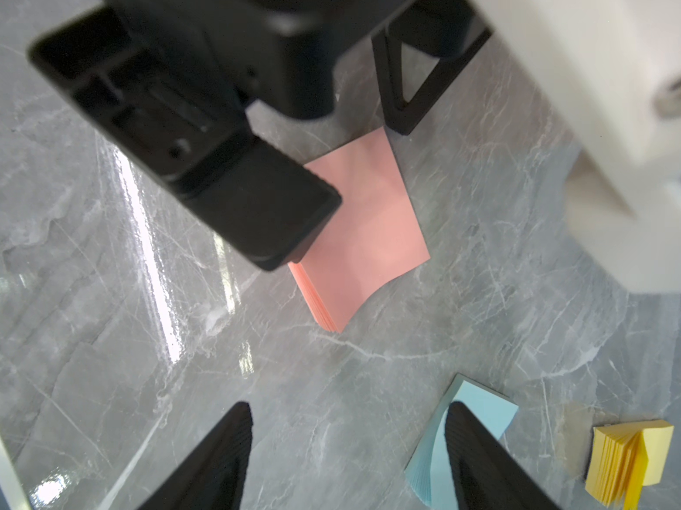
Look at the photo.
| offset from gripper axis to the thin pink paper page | 1.0 centimetres right, then 1.4 centimetres up |
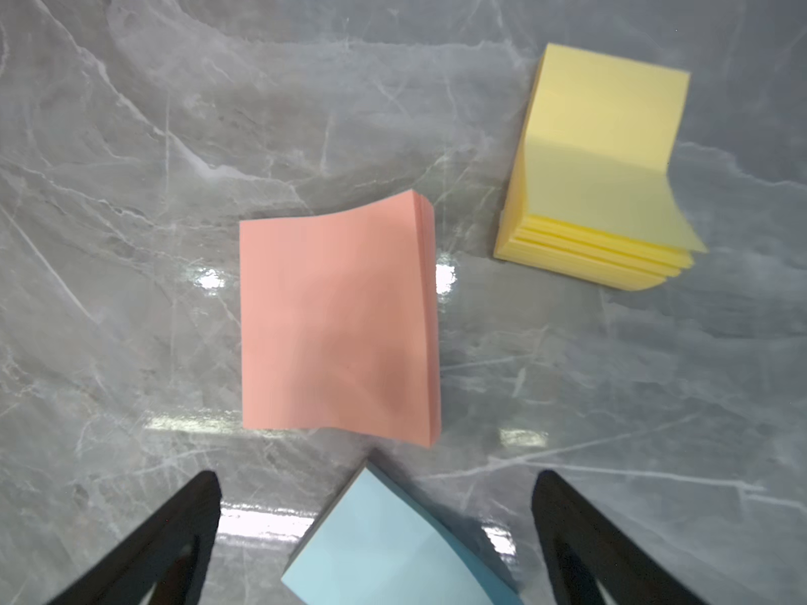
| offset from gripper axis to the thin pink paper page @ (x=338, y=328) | 1.6 centimetres left, then 2.0 centimetres up |
